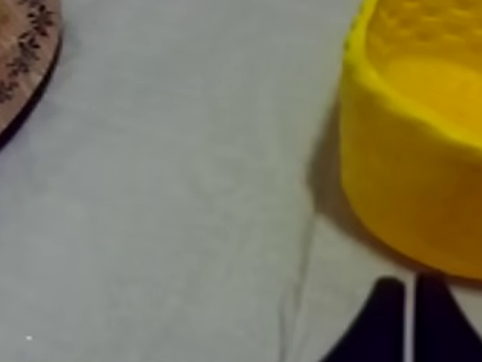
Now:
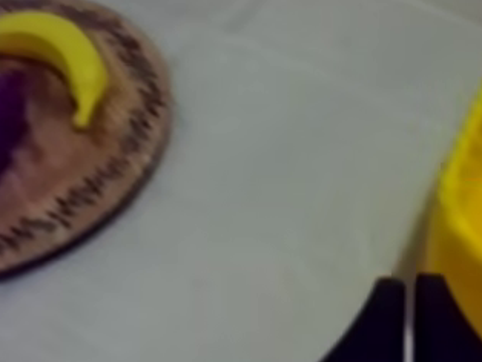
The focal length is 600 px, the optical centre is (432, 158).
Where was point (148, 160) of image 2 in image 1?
[38, 80]
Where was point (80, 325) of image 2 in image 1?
out of view
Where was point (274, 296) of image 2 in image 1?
[179, 203]
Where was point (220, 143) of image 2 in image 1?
[114, 57]
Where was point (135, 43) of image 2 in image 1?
out of view
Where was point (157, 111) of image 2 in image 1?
[46, 31]
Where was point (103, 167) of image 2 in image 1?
out of view
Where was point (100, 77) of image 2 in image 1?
out of view
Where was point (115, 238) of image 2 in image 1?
[8, 165]
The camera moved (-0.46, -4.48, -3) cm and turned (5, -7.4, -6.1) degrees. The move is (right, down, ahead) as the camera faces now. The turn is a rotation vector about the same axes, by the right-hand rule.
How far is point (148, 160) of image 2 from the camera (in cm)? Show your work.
In image 1: (38, 80)
Lens distortion: too large to triangulate
Depth by eye ≈ 37.1 cm
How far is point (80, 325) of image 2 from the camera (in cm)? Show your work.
In image 1: out of view, so can't triangulate
Depth by eye ≈ 28.6 cm
